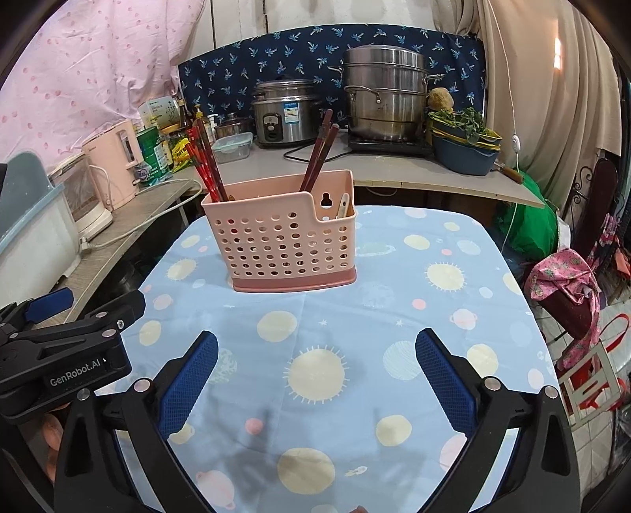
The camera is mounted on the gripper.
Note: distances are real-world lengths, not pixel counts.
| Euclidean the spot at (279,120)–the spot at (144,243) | 592 mm |
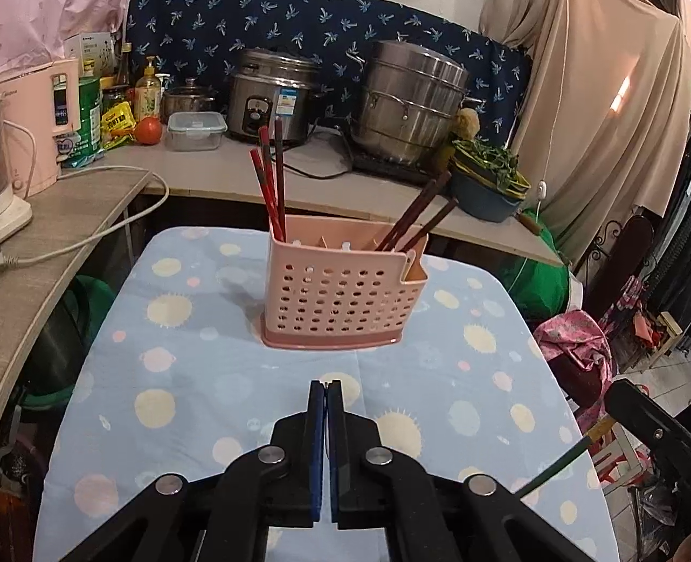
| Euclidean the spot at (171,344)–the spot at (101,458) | 163 mm |
